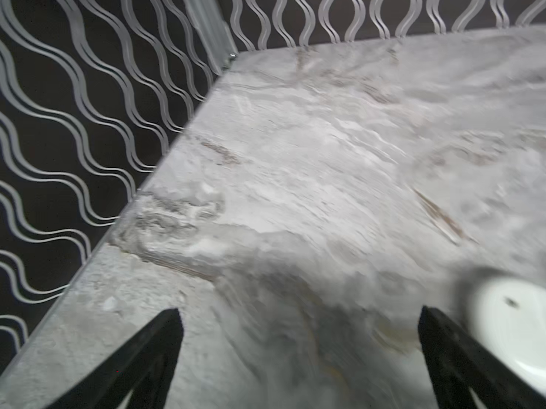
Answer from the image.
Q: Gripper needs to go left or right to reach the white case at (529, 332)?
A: right
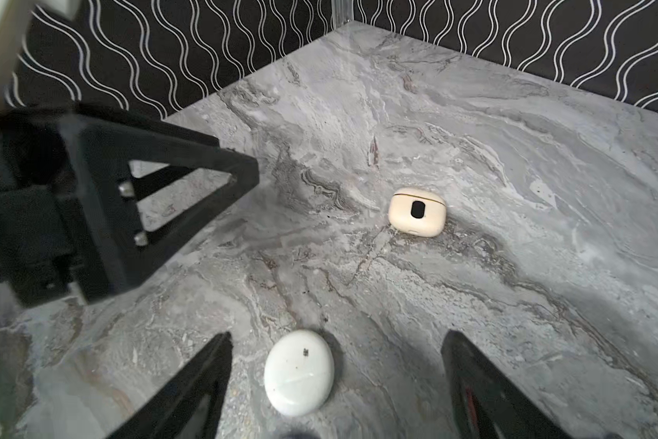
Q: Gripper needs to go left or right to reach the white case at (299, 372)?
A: left
